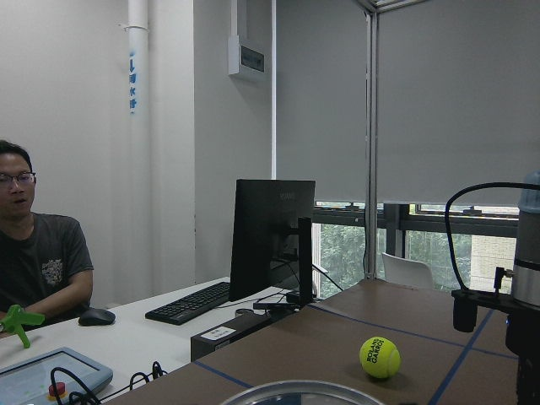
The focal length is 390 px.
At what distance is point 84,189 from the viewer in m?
2.512

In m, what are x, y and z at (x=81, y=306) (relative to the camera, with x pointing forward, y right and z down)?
(1.481, -0.714, 0.389)

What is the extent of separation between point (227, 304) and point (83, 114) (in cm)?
176.5

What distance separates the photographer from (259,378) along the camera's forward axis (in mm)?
681

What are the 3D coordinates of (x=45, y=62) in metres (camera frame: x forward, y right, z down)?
(2.305, -1.324, -0.840)

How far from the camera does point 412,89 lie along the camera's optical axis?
2.409m

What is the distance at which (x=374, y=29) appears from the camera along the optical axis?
4.273 feet

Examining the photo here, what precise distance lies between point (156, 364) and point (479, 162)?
2.096 metres

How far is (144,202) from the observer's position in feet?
8.317

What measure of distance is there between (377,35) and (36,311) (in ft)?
4.862

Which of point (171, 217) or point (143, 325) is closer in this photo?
point (143, 325)

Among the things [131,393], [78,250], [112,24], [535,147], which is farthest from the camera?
[112,24]

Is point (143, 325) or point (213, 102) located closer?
point (143, 325)

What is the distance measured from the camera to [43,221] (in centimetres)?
153.4

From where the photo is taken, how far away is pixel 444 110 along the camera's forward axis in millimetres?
2310

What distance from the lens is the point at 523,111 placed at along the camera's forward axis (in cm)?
208.6

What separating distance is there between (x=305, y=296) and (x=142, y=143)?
1730 millimetres

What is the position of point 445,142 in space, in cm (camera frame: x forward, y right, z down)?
(231.7, 104.0, -36.7)

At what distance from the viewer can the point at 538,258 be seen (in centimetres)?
40.9

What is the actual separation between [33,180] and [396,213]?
2146mm

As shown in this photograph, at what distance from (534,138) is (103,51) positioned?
263.2 centimetres

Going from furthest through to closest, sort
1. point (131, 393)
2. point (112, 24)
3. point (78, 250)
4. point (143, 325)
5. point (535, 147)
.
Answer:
point (112, 24), point (535, 147), point (78, 250), point (143, 325), point (131, 393)
